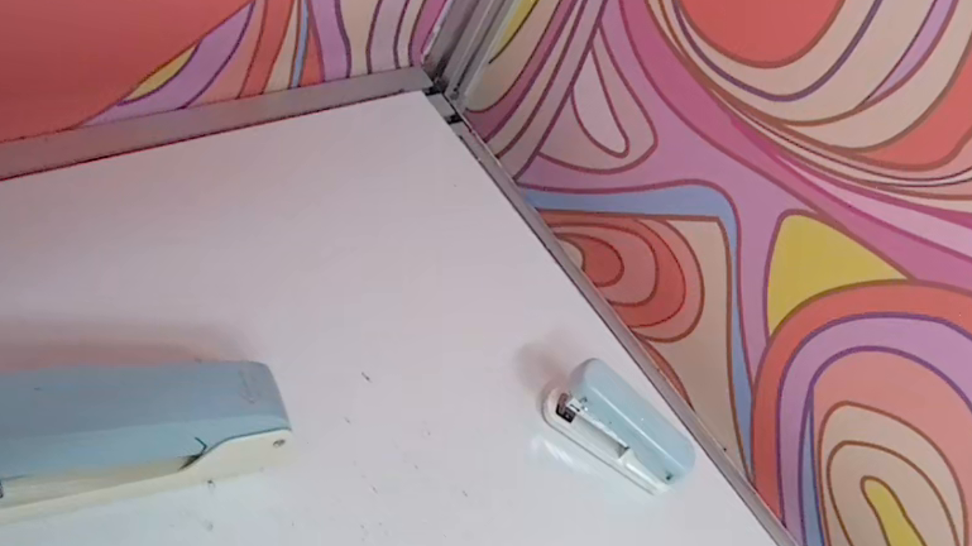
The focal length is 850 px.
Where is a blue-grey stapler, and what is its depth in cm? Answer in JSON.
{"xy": [36, 442], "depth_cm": 34.2}
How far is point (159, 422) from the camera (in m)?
0.378
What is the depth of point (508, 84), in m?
0.723
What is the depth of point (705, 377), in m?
0.716
